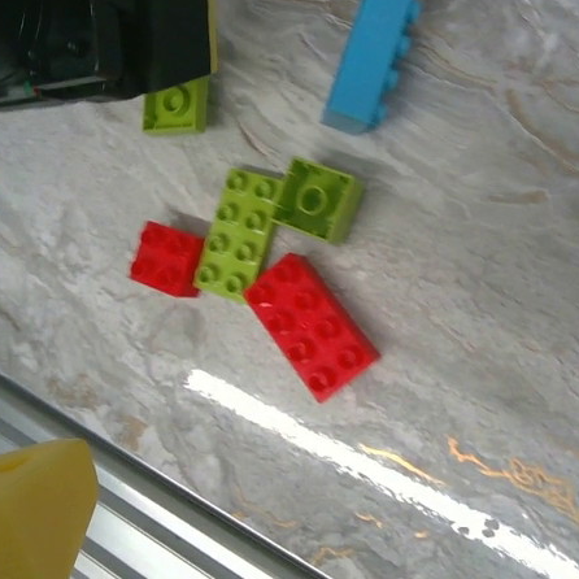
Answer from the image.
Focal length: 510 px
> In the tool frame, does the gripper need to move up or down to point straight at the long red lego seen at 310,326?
down
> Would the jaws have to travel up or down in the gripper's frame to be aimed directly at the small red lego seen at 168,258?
down
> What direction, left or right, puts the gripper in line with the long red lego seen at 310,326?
left
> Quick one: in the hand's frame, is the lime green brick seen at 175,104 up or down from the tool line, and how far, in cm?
3.8 cm up
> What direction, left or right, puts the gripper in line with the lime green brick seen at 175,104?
left
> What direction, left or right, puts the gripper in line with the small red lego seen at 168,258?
left
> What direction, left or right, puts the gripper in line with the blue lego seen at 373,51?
right
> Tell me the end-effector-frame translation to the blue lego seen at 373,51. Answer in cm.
1.5 cm right, 6.4 cm up and 16.6 cm forward
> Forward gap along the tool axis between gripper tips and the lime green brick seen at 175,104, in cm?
approx. 19.6 cm
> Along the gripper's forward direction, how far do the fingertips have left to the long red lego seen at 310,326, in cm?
approx. 12.7 cm
